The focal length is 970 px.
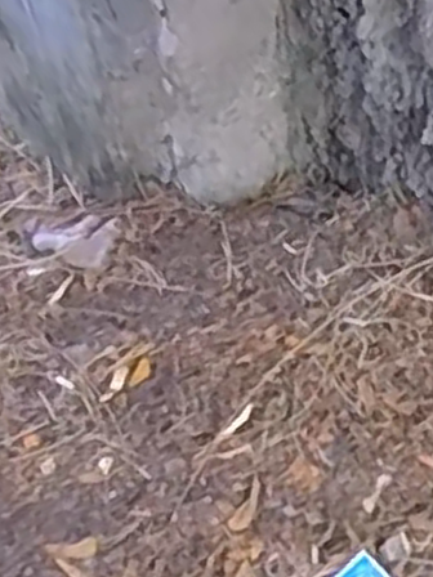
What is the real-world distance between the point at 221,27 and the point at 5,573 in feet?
2.47

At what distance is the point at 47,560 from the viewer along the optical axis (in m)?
1.11

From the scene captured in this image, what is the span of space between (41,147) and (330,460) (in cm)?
89.4

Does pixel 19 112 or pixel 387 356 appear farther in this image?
pixel 19 112

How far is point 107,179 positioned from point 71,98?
150 mm

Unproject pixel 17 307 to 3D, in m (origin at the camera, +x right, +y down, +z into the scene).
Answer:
(-0.280, 0.024, 1.410)

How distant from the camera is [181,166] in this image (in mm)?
1430

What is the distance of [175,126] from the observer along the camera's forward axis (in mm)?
1403

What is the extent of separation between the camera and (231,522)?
1.09 m

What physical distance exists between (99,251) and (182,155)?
0.609ft

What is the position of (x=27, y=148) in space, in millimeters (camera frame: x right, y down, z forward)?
(-341, -255, 1770)

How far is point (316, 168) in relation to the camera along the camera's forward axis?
1490 mm

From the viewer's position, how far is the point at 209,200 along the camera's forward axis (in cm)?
146.6

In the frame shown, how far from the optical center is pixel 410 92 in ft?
4.08

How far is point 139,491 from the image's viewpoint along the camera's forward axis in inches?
45.19

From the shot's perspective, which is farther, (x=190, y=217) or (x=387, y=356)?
(x=190, y=217)

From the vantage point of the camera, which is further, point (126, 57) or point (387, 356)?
point (126, 57)

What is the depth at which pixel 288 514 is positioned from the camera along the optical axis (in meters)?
1.09

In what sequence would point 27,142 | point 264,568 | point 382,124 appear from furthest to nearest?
1. point 27,142
2. point 382,124
3. point 264,568

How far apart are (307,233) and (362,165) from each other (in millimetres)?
146

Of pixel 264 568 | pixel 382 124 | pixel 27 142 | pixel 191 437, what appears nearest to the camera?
pixel 264 568

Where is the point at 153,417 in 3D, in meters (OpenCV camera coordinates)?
(-0.075, 0.157, 1.224)

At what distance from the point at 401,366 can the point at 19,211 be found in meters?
0.72
